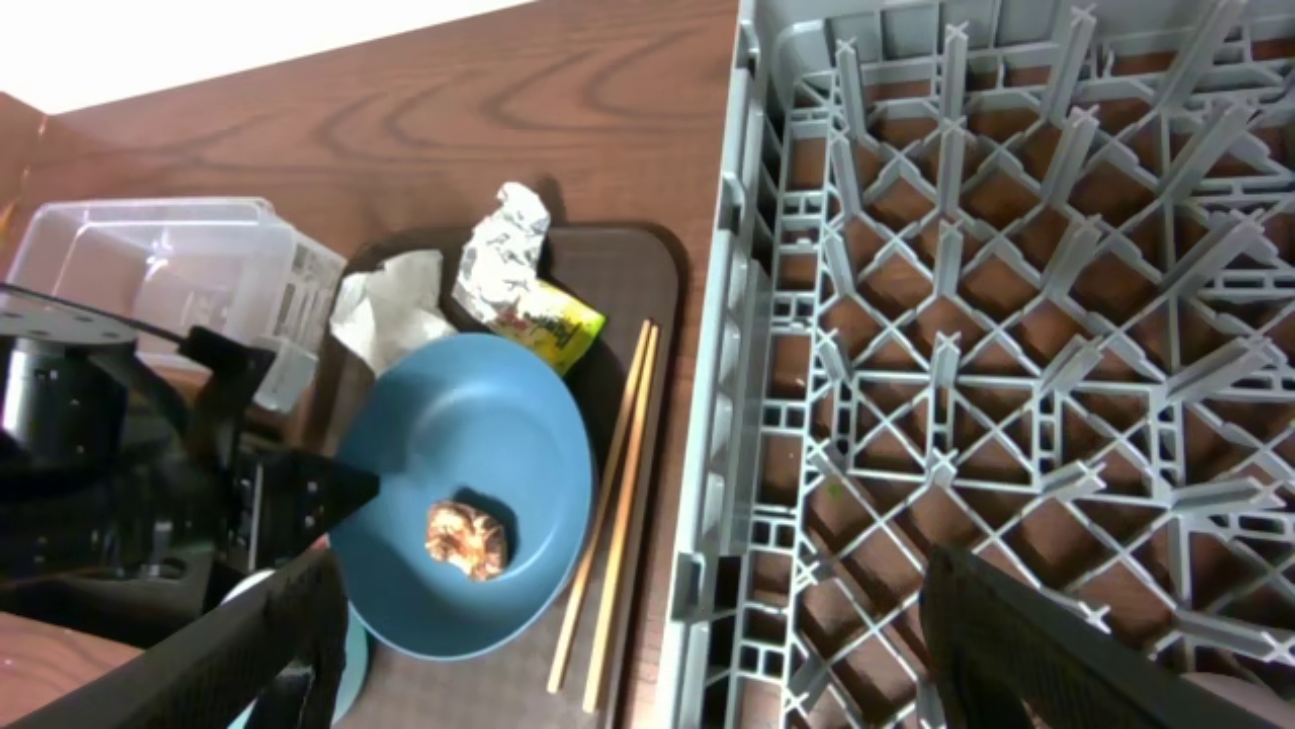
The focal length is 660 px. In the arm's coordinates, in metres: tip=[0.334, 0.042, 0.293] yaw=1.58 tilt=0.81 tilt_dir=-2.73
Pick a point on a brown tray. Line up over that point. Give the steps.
Brown tray: pixel (610, 264)
Spot straight below the gripper: (842, 576)
Offset right in the image ≈ -0.143 m
Offset up in the image ≈ 0.207 m
Image right, in the arm's axes = (cos(yaw), sin(yaw)) = (cos(1.58), sin(1.58)) = (-0.009, 1.000)
Image up, in the arm's axes = (-sin(yaw), cos(yaw)) = (-1.000, -0.009)
Move = offset right · image right + offset up · image up = -0.143 · (-0.009, 1.000) + 0.207 · (-1.000, -0.009) = (-0.206, -0.145) m
Goal = tip + move = (0.334, 0.042) + (-0.206, -0.145) = (0.128, -0.103) m
Distance to move = √((-0.206)² + (-0.145)²) = 0.252 m
Lined up to begin with (within 0.02 m)? 0.252 ≥ 0.02, so no
